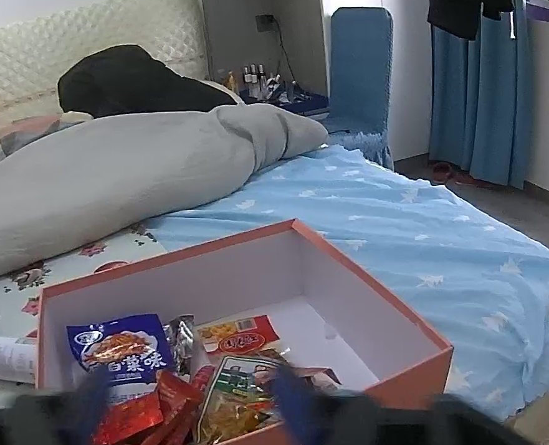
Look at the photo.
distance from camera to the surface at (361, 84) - 190.4 centimetres
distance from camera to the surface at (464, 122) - 232.4 centimetres
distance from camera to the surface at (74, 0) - 183.9 centimetres
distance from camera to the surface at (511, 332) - 52.2 centimetres
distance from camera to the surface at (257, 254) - 59.4 centimetres
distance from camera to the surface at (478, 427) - 7.6 centimetres
